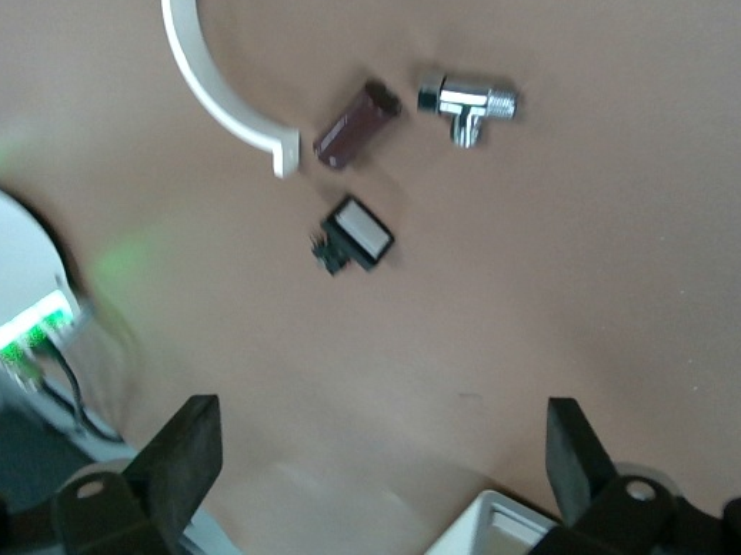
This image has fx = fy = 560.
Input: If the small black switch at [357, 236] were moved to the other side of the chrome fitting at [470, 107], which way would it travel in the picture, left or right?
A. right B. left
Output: A
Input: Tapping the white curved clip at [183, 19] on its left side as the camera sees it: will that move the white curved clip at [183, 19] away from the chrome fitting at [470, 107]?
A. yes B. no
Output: B
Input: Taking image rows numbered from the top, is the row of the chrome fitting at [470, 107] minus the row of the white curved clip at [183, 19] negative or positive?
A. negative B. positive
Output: B
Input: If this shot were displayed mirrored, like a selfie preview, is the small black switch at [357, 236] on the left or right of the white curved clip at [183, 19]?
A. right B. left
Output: B
